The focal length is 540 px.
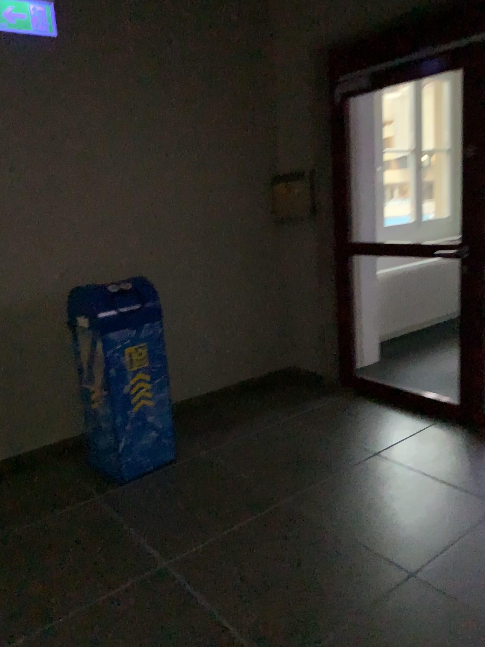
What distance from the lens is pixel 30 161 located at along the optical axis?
306 centimetres

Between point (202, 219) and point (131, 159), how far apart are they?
0.66 metres

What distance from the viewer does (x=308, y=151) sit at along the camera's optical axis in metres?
4.02

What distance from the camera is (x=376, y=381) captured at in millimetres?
3924

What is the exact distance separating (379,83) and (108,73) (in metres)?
1.68

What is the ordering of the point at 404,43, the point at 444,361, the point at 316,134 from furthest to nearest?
the point at 444,361 > the point at 316,134 > the point at 404,43

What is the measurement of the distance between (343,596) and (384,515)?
21.8 inches

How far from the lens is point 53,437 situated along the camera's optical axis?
3348 mm

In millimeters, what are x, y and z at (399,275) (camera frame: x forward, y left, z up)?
(4805, -1413, 366)

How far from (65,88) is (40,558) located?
8.26 feet

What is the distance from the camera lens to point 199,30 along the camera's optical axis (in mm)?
3629

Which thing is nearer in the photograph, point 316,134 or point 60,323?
point 60,323

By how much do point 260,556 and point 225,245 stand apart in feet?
7.62

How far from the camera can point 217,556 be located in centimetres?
225

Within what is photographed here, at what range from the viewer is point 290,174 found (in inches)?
159

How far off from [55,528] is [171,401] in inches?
57.4

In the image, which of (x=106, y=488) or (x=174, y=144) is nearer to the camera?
(x=106, y=488)

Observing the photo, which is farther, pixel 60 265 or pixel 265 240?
pixel 265 240

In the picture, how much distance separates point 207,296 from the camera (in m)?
3.93

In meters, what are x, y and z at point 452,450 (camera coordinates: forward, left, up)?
(2.98, -1.17, -0.74)

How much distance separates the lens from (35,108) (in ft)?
9.99

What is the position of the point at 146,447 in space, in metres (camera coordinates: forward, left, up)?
(2.96, 0.52, -0.72)

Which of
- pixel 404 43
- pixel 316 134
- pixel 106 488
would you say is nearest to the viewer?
pixel 106 488
